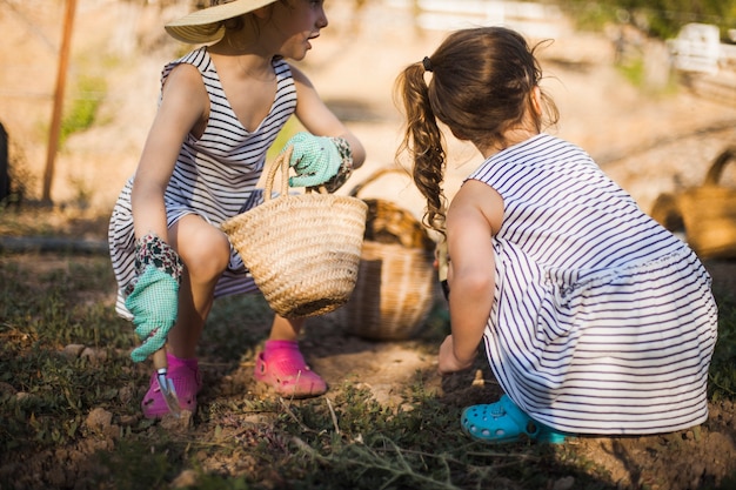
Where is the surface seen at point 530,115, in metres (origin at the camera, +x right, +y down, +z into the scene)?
(0.45, -0.36, 2.27)

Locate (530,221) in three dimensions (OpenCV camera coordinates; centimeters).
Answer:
(42, -6, 210)

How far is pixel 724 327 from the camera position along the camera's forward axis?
2850mm

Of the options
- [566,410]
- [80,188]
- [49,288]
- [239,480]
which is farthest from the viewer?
[80,188]

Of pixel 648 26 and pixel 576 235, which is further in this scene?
pixel 648 26

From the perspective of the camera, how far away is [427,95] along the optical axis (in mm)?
2430

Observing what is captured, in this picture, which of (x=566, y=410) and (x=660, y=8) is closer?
(x=566, y=410)

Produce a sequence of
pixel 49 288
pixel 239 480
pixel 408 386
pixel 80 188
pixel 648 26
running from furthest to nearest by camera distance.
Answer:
pixel 648 26, pixel 80 188, pixel 49 288, pixel 408 386, pixel 239 480

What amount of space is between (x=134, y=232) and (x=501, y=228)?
3.36 ft

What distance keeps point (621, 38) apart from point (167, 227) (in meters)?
13.2

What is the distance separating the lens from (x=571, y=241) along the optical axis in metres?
2.08

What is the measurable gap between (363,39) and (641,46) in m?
5.49

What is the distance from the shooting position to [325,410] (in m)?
2.46

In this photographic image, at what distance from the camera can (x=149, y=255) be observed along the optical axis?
2088mm

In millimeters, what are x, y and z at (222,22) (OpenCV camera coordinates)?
(-450, -688, 2537)

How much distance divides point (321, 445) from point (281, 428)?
19cm

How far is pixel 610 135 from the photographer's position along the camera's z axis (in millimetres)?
8312

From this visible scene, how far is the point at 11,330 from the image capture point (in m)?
2.88

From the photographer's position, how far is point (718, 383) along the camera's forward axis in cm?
242

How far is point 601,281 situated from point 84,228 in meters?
3.61

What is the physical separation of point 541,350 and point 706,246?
279cm

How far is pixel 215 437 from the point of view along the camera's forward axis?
7.05 ft

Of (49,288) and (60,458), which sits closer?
(60,458)
